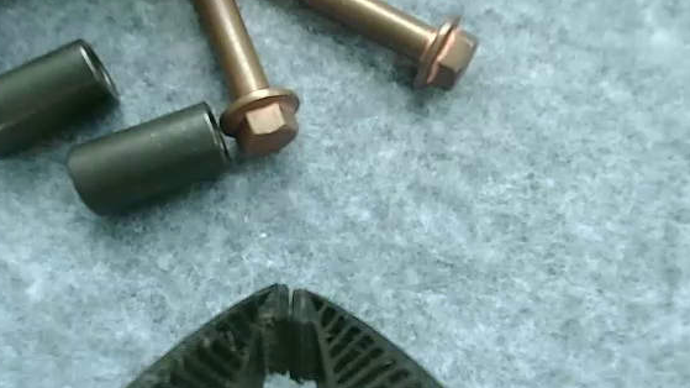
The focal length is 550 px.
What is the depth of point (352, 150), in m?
0.145
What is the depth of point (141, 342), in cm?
13.6
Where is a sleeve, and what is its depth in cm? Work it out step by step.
Pixel: (148, 156)
Endpoints: (75, 188), (221, 137)
Size in pixels = sqrt((221 - 75)^2 + (188 - 137)^2) = 155 px
Actual size: about 3.5 cm
Distance = focal length * actual size / size in pixels = 550 * 3.5 / 155 = 12.4 cm
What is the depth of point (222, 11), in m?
0.143
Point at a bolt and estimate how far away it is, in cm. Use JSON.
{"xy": [226, 20], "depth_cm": 14.2}
